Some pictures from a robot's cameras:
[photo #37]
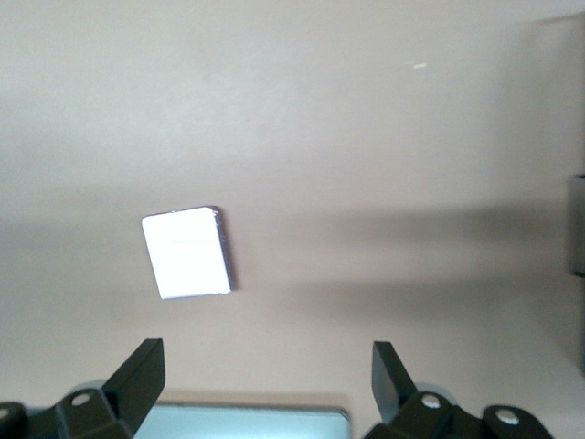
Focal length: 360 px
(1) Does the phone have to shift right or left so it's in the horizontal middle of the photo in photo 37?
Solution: right
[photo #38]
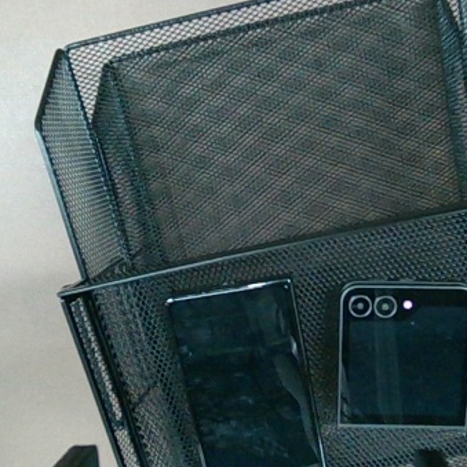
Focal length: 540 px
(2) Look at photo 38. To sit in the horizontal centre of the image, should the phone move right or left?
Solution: left
